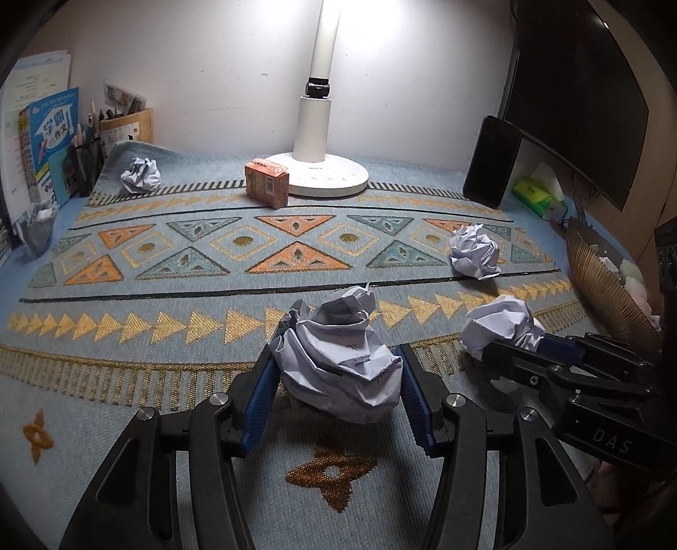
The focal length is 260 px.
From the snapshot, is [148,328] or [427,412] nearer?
[427,412]

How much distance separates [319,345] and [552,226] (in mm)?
612

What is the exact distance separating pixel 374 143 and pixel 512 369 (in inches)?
16.82

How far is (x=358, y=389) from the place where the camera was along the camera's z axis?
96 millimetres

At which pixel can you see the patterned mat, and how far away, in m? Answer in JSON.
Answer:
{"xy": [169, 270], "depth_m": 0.179}

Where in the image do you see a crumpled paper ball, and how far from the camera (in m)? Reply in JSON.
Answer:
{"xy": [339, 364], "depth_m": 0.097}

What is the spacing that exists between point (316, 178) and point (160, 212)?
194 millimetres

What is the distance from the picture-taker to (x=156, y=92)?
259mm

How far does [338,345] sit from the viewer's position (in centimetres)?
10.4

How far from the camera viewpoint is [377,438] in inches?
4.52

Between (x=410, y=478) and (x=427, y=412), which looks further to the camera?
(x=410, y=478)

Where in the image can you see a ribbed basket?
[609, 296]

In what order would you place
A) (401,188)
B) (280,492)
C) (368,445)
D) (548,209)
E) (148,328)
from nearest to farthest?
1. (280,492)
2. (368,445)
3. (148,328)
4. (401,188)
5. (548,209)

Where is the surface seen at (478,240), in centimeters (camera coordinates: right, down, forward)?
(13.3, -3.8, 21.4)

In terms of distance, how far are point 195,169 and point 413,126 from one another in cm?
38.4

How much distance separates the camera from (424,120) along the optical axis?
39.7 centimetres

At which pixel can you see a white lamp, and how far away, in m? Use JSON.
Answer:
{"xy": [322, 169], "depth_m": 0.335}

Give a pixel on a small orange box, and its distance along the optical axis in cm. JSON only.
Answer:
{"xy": [267, 182], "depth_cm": 25.0}

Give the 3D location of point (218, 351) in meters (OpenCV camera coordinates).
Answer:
(-0.069, 0.041, 0.139)

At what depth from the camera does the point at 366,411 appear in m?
0.098

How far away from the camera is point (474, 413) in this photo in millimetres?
65

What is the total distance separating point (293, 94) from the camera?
333 mm
